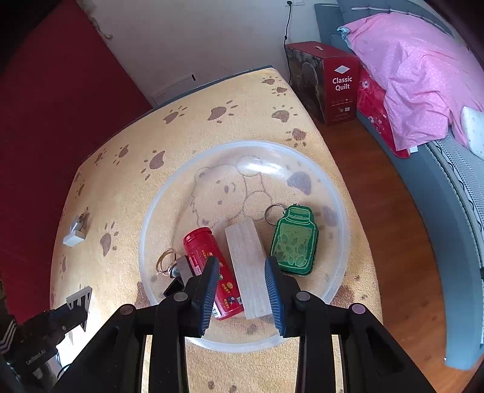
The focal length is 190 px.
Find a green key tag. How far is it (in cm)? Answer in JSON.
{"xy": [295, 240], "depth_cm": 16.5}
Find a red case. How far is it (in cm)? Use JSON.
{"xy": [200, 245], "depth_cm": 17.8}
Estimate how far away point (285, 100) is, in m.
0.283
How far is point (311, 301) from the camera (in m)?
0.073
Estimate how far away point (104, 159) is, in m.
0.413
